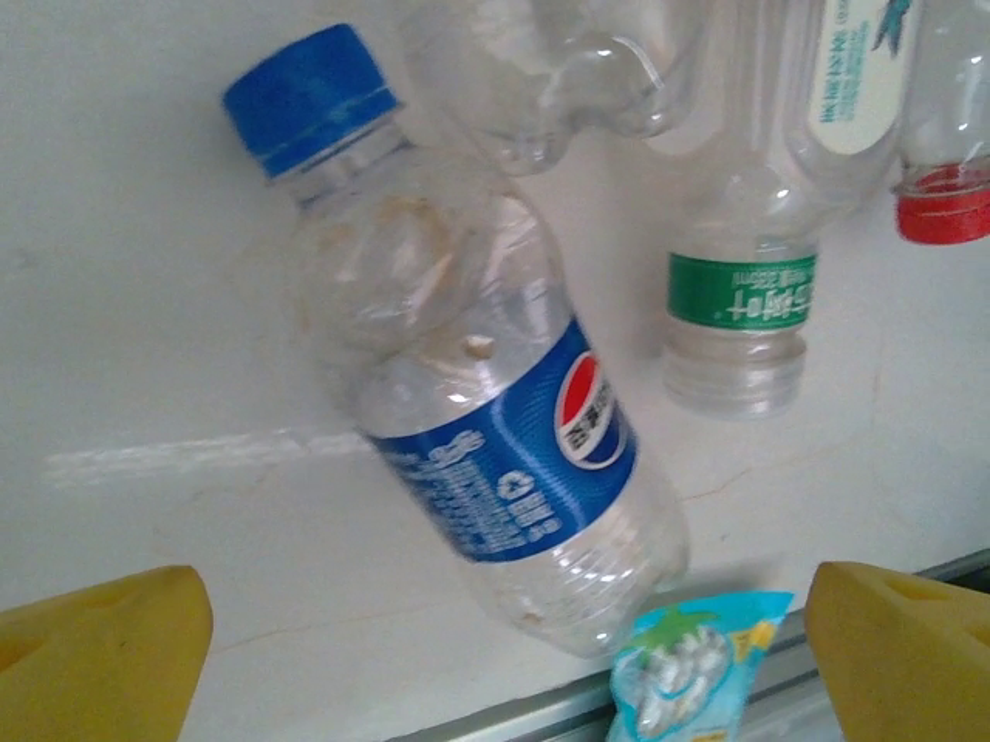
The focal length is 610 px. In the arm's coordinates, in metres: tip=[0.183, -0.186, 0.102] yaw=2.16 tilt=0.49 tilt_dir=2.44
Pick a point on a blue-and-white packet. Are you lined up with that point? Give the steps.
Blue-and-white packet: at (689, 665)
Where the gripper would land: (414, 481)
Error right in the picture ≈ 0.119 m
Error up in the picture ≈ -0.130 m
Picture right, in the arm's axes = (cos(yaw), sin(yaw)) = (cos(2.16), sin(2.16)) = (-0.556, 0.831)
Picture up, in the arm's axes = (-sin(yaw), cos(yaw)) = (-0.831, -0.556)
Move = error right × picture right + error up × picture up = 0.119 × (-0.556, 0.831) + (-0.130) × (-0.831, -0.556) = (0.042, 0.171) m
Target = tip + move = (0.183, -0.186) + (0.042, 0.171) = (0.225, -0.015) m
Distance to move = √(0.042² + 0.171²) = 0.176 m
Lined up (within 0.02 m)? 0.176 ≥ 0.02, so no
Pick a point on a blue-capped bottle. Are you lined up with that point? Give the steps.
Blue-capped bottle: at (495, 419)
Where the gripper would land: (414, 481)
Error right in the picture ≈ 0.014 m
Error up in the picture ≈ 0.014 m
Picture right, in the arm's axes = (cos(yaw), sin(yaw)) = (cos(2.16), sin(2.16)) = (-0.556, 0.831)
Picture up, in the arm's axes = (-sin(yaw), cos(yaw)) = (-0.831, -0.556)
Move = error right × picture right + error up × picture up = 0.014 × (-0.556, 0.831) + 0.014 × (-0.831, -0.556) = (-0.019, 0.004) m
Target = tip + move = (0.183, -0.186) + (-0.019, 0.004) = (0.164, -0.182) m
Distance to move = √((-0.019)² + 0.004²) = 0.019 m
Lined up (within 0.02 m)? 0.019 < 0.02, so yes
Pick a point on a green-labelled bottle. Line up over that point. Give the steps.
Green-labelled bottle: at (738, 294)
Where the gripper would land: (414, 481)
Error right in the picture ≈ 0.093 m
Error up in the picture ≈ 0.029 m
Picture right, in the arm's axes = (cos(yaw), sin(yaw)) = (cos(2.16), sin(2.16)) = (-0.556, 0.831)
Picture up, in the arm's axes = (-sin(yaw), cos(yaw)) = (-0.831, -0.556)
Move = error right × picture right + error up × picture up = 0.093 × (-0.556, 0.831) + 0.029 × (-0.831, -0.556) = (-0.076, 0.061) m
Target = tip + move = (0.183, -0.186) + (-0.076, 0.061) = (0.107, -0.125) m
Distance to move = √((-0.076)² + 0.061²) = 0.097 m
Lined up to begin with (within 0.02 m)? 0.097 ≥ 0.02, so no
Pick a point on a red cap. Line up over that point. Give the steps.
Red cap: at (944, 201)
Where the gripper would land: (414, 481)
Error right in the picture ≈ 0.188 m
Error up in the picture ≈ 0.050 m
Picture right, in the arm's axes = (cos(yaw), sin(yaw)) = (cos(2.16), sin(2.16)) = (-0.556, 0.831)
Picture up, in the arm's axes = (-sin(yaw), cos(yaw)) = (-0.831, -0.556)
Move = error right × picture right + error up × picture up = 0.188 × (-0.556, 0.831) + 0.050 × (-0.831, -0.556) = (-0.146, 0.128) m
Target = tip + move = (0.183, -0.186) + (-0.146, 0.128) = (0.037, -0.058) m
Distance to move = √((-0.146)² + 0.128²) = 0.194 m
Lined up to begin with (within 0.02 m)? 0.194 ≥ 0.02, so no
